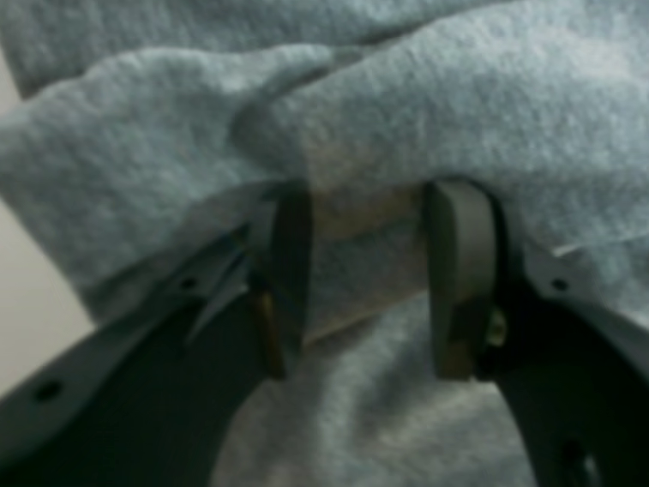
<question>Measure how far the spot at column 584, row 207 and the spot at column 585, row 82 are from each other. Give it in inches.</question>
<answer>Approx. 1.1in.</answer>
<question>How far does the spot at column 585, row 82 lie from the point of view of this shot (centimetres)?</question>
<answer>Approx. 9.9cm.</answer>
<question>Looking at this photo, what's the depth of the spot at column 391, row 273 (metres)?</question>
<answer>Approx. 0.112m.</answer>
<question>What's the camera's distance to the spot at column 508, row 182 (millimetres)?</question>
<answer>Approx. 102mm.</answer>
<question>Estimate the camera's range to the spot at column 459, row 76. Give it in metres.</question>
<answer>Approx. 0.097m.</answer>
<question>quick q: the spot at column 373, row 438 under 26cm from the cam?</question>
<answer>Yes.</answer>
